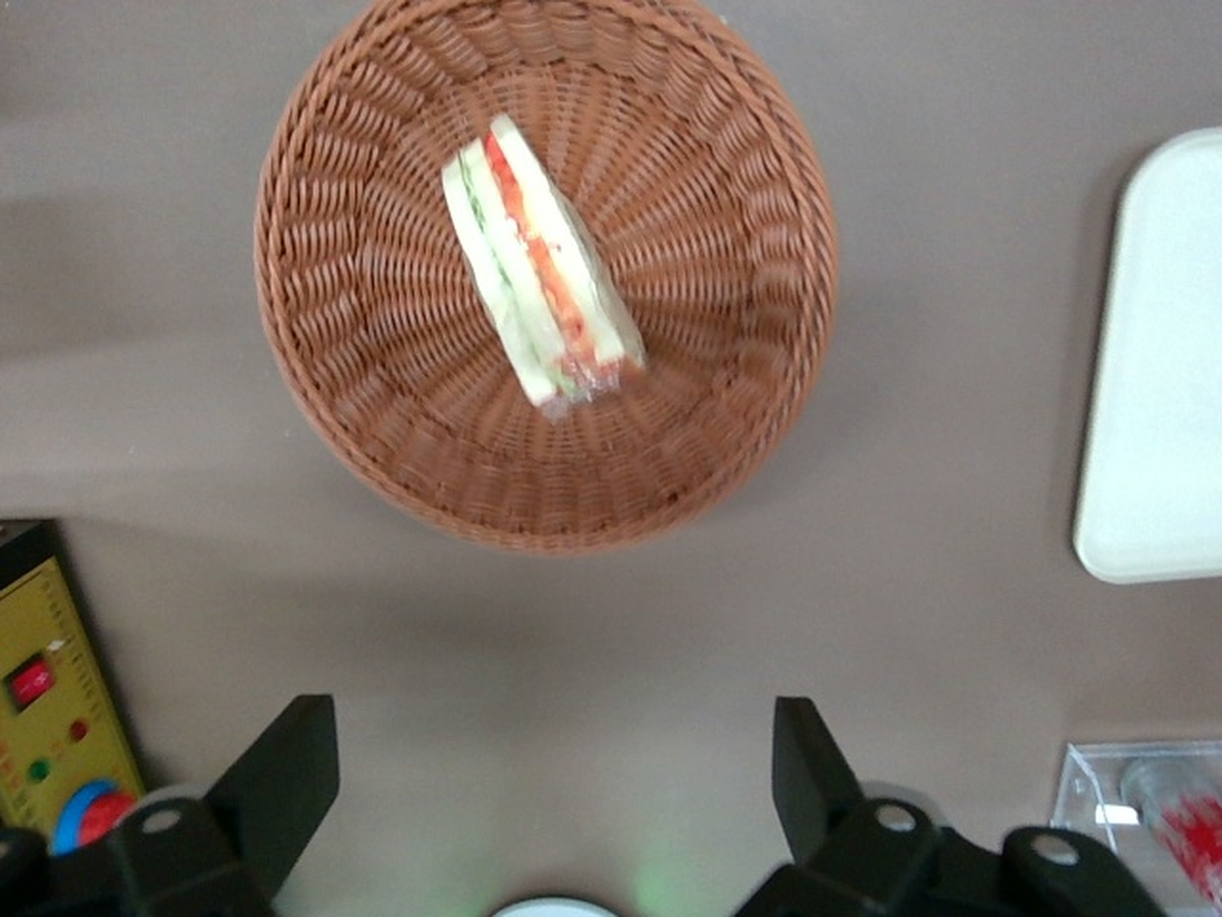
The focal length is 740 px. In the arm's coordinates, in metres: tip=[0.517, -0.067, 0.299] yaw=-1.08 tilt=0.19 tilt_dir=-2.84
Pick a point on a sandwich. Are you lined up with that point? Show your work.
Sandwich: pixel (543, 274)
Spot straight below the gripper: (609, 386)
Offset right in the image ≈ -0.026 m
Offset up in the image ≈ 0.073 m
Image right, in the arm's axes = (cos(yaw), sin(yaw)) = (cos(-1.08), sin(-1.08)) = (0.471, -0.882)
Image up, in the arm's axes = (-sin(yaw), cos(yaw)) = (0.882, 0.471)
Move = offset right * image right + offset up * image up = -0.026 * (0.471, -0.882) + 0.073 * (0.882, 0.471) = (0.052, 0.057) m
Goal = tip + move = (0.517, -0.067) + (0.052, 0.057) = (0.569, -0.010) m
Distance to move = sqrt(0.052^2 + 0.057^2) = 0.077 m
Lined up (within 0.02 m)? 0.077 >= 0.02, so no
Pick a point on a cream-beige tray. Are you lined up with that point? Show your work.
Cream-beige tray: pixel (1158, 383)
Spot straight below the gripper: (609, 386)
Offset right in the image ≈ 0.326 m
Offset up in the image ≈ -0.002 m
Image right, in the arm's axes = (cos(yaw), sin(yaw)) = (cos(-1.08), sin(-1.08)) = (0.471, -0.882)
Image up, in the arm's axes = (-sin(yaw), cos(yaw)) = (0.882, 0.471)
Move = offset right * image right + offset up * image up = 0.326 * (0.471, -0.882) + (-0.002) * (0.882, 0.471) = (0.152, -0.288) m
Goal = tip + move = (0.517, -0.067) + (0.152, -0.288) = (0.669, -0.355) m
Distance to move = sqrt(0.152^2 + (-0.288)^2) = 0.326 m
Lined up (within 0.02 m)? 0.326 >= 0.02, so no
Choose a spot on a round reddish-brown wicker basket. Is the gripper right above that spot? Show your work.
Round reddish-brown wicker basket: pixel (365, 423)
Spot straight below the gripper: (609, 386)
Offset right in the image ≈ -0.138 m
Offset up in the image ≈ -0.015 m
Image right, in the arm's axes = (cos(yaw), sin(yaw)) = (cos(-1.08), sin(-1.08)) = (0.471, -0.882)
Image up, in the arm's axes = (-sin(yaw), cos(yaw)) = (0.882, 0.471)
Move = offset right * image right + offset up * image up = -0.138 * (0.471, -0.882) + (-0.015) * (0.882, 0.471) = (-0.078, 0.115) m
Goal = tip + move = (0.517, -0.067) + (-0.078, 0.115) = (0.439, 0.048) m
Distance to move = sqrt((-0.078)^2 + 0.115^2) = 0.139 m
Lined up (within 0.02 m)? 0.139 >= 0.02, so no
